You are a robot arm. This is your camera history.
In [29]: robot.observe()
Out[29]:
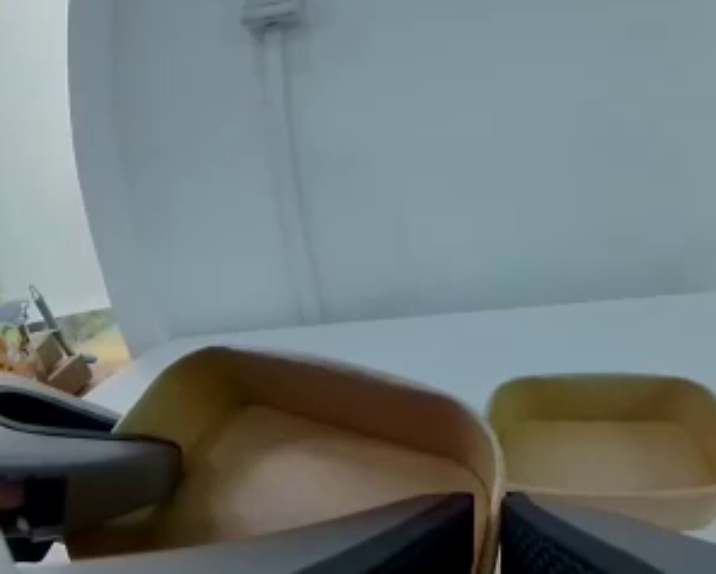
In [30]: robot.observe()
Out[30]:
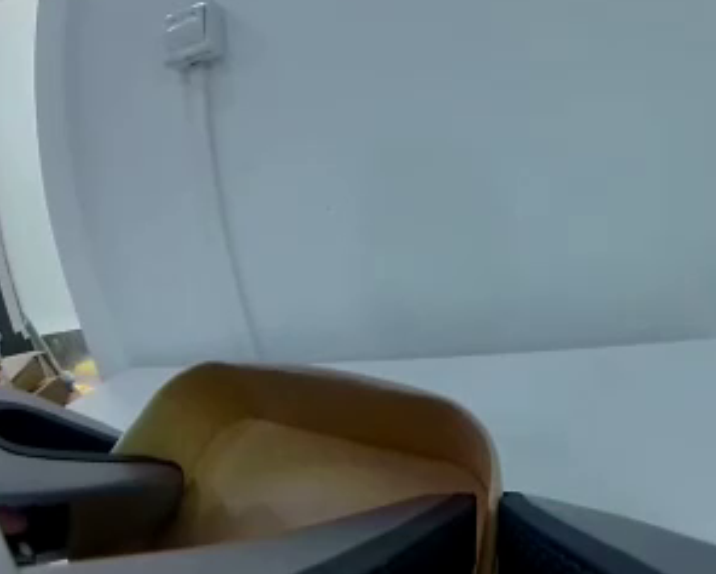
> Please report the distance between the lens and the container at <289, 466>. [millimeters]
Roughly 163 millimeters from the viewpoint.
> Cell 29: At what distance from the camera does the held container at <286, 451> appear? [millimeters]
165 millimeters, roughly.
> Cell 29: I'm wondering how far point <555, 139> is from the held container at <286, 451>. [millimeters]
Somewhere around 561 millimeters.
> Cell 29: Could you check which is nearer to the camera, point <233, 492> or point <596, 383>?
It's point <233, 492>.
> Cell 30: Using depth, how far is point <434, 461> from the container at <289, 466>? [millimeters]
Approximately 68 millimeters.
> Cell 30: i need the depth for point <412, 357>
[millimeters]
Its depth is about 553 millimeters.
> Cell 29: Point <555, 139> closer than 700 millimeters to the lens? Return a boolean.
true
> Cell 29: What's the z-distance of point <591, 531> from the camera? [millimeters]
Somewhere near 61 millimeters.
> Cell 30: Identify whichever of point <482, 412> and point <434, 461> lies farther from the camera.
The more distant is point <482, 412>.
